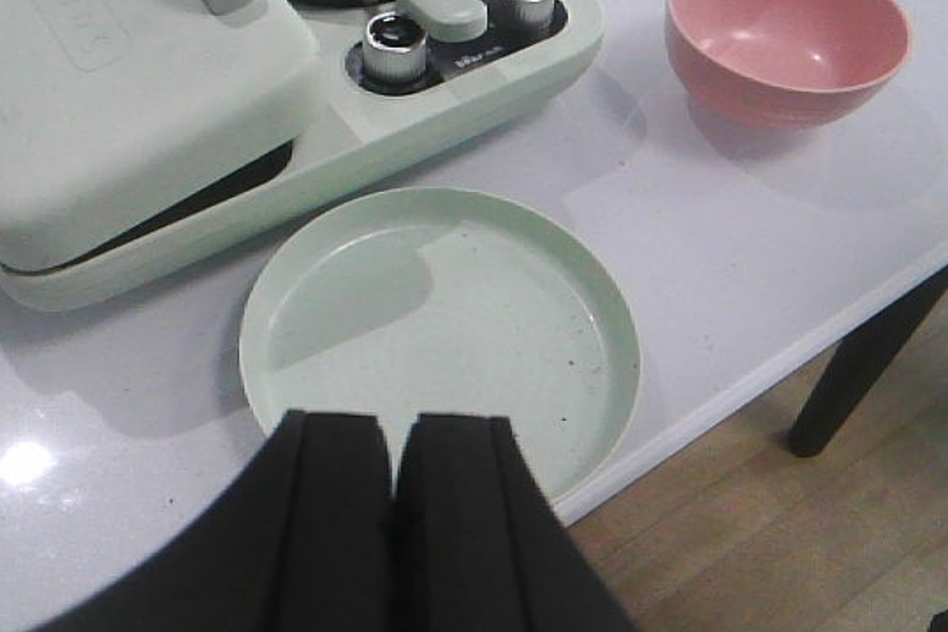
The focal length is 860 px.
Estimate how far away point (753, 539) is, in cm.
119.3
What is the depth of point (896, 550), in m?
1.190
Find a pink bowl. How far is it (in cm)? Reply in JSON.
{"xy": [781, 37], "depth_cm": 55.1}
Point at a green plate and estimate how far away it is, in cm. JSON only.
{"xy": [415, 301], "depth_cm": 43.1}
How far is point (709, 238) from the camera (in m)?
0.469
